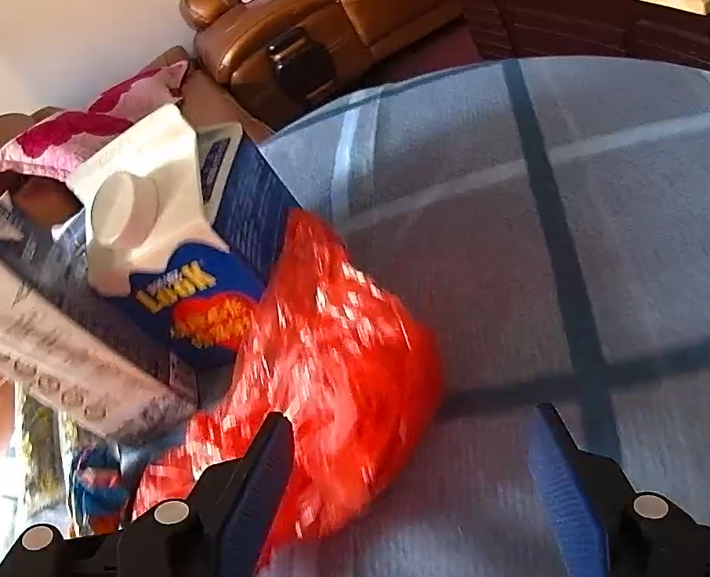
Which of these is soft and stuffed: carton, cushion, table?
Cushion
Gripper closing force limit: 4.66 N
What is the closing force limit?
The gripper's closing force limit is 4.66 N.
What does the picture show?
A gripper reaches toward a crinkly red plastic bag beside cartons on a table with a blue checked cloth, with a brown leather sofa behind.
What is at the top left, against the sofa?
A pink patterned cushion
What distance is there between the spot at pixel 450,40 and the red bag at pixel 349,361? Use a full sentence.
The estimated distance from the red bag at pixel 349,361 to the spot at pixel 450,40 is 182.9 centimeters.
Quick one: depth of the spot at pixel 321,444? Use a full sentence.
From where the picture was taken, the spot at pixel 321,444 is about 13.4 centimeters away.
